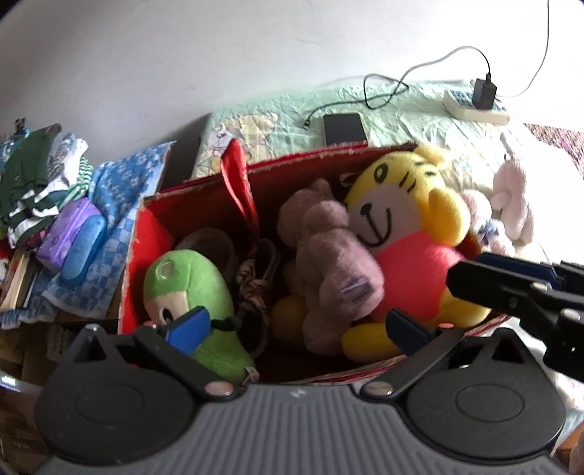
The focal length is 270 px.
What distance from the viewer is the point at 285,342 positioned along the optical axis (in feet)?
0.81

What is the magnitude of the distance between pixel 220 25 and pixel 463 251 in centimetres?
60.0

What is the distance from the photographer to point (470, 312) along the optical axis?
0.14 meters

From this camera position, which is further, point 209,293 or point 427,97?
point 427,97

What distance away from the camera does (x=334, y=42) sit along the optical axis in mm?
488

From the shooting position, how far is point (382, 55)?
518 millimetres

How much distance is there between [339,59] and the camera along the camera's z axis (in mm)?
526

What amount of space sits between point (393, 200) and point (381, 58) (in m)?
0.54

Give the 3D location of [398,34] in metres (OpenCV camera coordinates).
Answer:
(0.231, -0.487, 0.470)

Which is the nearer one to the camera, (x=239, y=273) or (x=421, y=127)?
(x=239, y=273)

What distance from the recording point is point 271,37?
466 mm

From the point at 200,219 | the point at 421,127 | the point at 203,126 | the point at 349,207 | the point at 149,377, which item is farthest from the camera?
the point at 203,126

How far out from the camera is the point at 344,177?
0.27 m

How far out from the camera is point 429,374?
0.07 m

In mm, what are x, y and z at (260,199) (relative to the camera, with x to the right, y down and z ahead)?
(-41, -42, 269)

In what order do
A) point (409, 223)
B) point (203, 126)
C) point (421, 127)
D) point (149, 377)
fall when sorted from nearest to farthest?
point (149, 377)
point (409, 223)
point (421, 127)
point (203, 126)

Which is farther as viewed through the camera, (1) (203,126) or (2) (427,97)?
(1) (203,126)

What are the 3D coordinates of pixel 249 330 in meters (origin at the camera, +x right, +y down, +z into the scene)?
(-0.052, 0.089, 0.260)

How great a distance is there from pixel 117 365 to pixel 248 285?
20.0 centimetres

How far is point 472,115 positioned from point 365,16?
321mm

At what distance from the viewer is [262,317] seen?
249mm

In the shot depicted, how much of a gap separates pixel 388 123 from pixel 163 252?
1.499 ft
